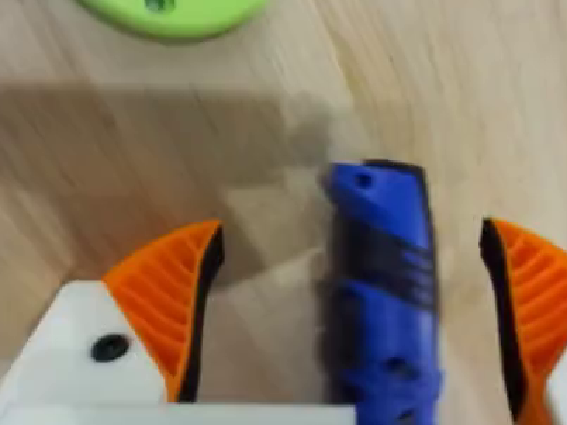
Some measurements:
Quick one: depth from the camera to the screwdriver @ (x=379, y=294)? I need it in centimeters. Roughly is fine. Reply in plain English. It's 21 cm away.
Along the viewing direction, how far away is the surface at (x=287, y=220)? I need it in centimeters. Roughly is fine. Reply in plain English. I'd estimate 23 cm.
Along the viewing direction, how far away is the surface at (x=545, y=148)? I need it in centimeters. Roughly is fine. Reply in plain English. Depth: 28 cm.
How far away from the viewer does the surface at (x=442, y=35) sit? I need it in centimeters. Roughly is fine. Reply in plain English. The surface at (x=442, y=35) sits about 24 cm away.
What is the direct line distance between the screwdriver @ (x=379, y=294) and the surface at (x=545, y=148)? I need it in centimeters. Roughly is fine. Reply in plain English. I get 15 cm.
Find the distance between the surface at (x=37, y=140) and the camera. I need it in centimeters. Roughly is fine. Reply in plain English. 18 cm or so.
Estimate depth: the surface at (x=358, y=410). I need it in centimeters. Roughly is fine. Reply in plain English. 22 cm, roughly.
